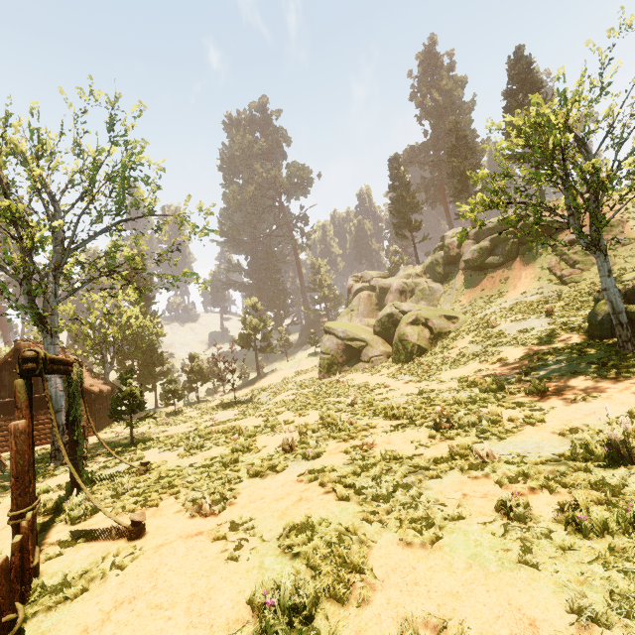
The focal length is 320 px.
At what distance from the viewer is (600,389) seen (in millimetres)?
9000

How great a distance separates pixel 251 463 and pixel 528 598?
6.97 metres

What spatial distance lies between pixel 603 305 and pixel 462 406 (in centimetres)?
798

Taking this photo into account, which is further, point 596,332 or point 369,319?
point 369,319

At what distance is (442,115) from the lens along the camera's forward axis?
57.8m

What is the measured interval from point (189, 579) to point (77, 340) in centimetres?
3525

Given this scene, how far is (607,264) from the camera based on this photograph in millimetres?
10977

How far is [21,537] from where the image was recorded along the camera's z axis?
4.35 metres

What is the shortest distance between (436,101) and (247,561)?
6677 cm

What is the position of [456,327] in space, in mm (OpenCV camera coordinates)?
(10489, 784, 23891)

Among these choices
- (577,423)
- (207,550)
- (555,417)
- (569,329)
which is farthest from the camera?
(569,329)

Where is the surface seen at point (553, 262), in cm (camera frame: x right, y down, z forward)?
(1749, -409, 2356)

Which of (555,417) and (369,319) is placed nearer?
(555,417)

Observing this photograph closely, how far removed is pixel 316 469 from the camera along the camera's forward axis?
7492 millimetres

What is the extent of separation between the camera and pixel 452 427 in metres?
8.67

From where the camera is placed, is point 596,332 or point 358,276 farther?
point 358,276

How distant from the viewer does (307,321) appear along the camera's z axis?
73375mm

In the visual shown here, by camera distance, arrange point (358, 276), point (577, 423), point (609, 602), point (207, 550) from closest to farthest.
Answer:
1. point (609, 602)
2. point (207, 550)
3. point (577, 423)
4. point (358, 276)

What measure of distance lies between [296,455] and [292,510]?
3.02 metres

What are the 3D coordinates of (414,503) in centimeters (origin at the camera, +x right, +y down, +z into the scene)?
(160, 308, 525)

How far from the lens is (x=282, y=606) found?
12.0ft

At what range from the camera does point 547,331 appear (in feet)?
51.1

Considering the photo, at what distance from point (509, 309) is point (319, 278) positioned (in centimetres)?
4362
